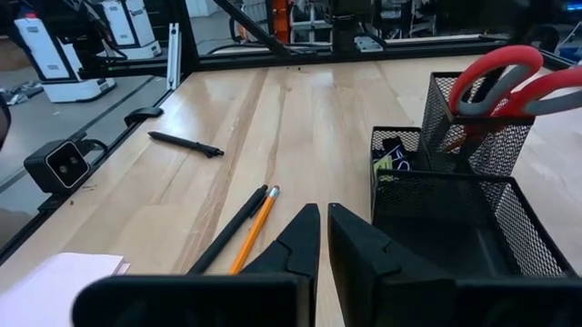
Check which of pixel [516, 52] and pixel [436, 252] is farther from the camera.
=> pixel [436, 252]
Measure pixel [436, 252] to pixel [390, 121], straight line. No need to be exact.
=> 23 cm
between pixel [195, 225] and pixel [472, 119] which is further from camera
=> pixel [195, 225]
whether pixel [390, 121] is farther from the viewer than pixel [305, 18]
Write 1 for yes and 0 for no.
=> 0
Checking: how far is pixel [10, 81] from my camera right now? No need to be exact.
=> 330 cm
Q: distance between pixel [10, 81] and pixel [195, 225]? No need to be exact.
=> 445 cm
